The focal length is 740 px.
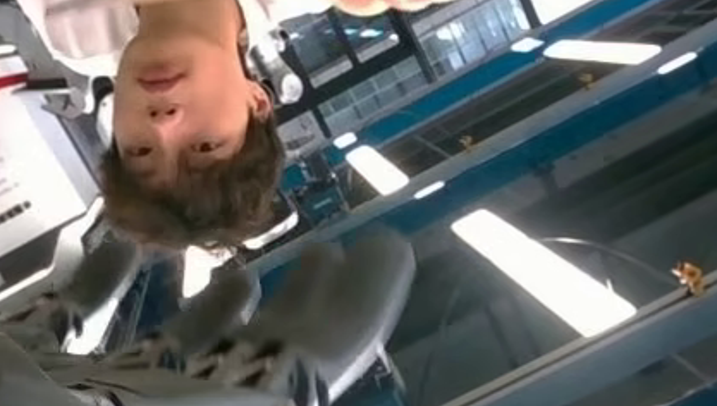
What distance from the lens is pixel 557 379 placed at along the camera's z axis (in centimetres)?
249.8

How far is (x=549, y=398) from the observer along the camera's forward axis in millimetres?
2498

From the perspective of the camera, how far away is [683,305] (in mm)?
2541

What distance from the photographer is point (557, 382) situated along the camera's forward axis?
250.0 cm
